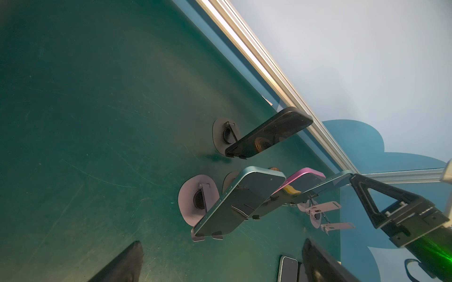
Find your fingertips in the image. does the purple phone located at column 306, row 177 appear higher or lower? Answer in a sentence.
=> In the image, the purple phone located at column 306, row 177 appears higher than the fingertips.
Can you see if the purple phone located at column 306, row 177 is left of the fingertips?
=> no
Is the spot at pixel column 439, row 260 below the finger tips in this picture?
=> Yes.
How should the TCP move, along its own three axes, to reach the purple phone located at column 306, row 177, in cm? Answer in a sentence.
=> It's 11.8 centimeters to the right, 3.4 centimeters down and 12.0 centimeters forward in the gripper's frame.
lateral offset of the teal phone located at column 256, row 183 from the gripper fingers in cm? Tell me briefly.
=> Around 4.1 centimeters to the right.
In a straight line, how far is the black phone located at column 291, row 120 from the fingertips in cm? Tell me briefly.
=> Close to 19.1 centimeters.
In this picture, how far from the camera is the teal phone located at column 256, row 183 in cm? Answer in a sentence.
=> It's roughly 18.1 centimeters from the lens.
